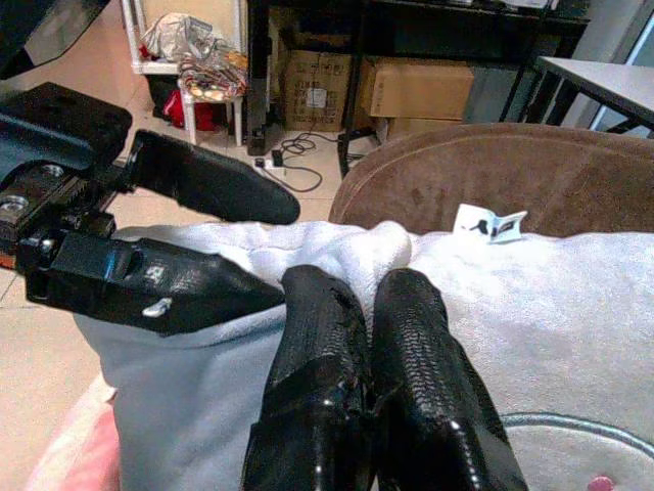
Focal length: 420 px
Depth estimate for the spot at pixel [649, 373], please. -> ~10.8 centimetres.
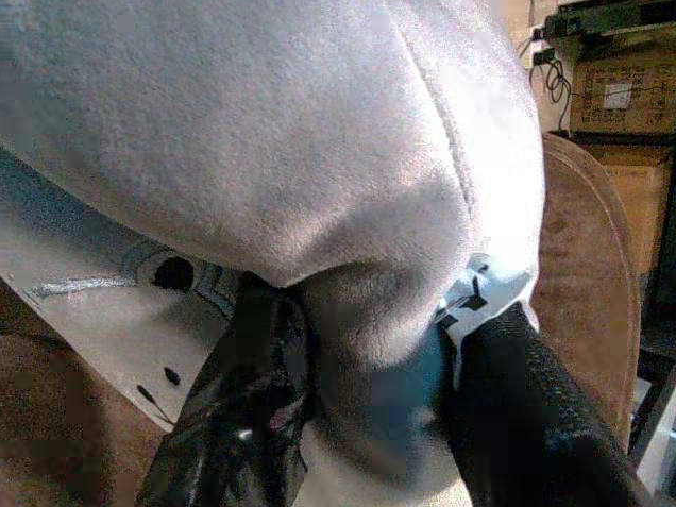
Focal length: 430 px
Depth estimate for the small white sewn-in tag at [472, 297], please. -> ~7.4 centimetres.
